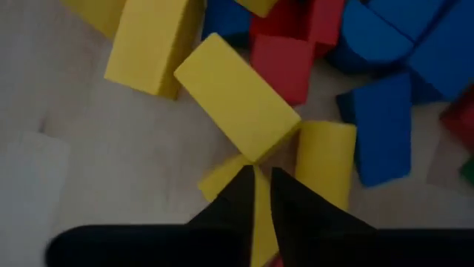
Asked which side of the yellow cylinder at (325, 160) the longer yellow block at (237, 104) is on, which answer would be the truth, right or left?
left
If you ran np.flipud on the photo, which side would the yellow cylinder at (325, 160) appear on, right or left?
right
